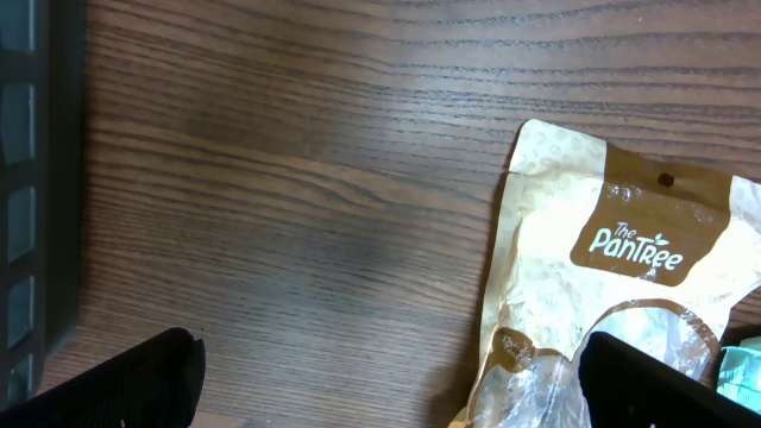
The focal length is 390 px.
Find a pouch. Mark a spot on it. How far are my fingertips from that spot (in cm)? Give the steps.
Where the fingertips would meet: pixel (377, 351), depth ≈ 9.5 cm
Pouch: pixel (608, 296), depth ≈ 20.2 cm
Ahead = object depth - fingertip depth = 20.2 - 9.5 = 10.7 cm
Right of the fingertips ≈ 12.0 cm
Down from the fingertips ≈ 0.9 cm
Straight-line distance = √(ahead² + right² + down²) = √(10.7² + 12.0² + 0.9²) = 16.1 cm
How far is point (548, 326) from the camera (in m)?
0.194
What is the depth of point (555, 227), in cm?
18.8
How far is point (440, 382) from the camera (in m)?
0.229
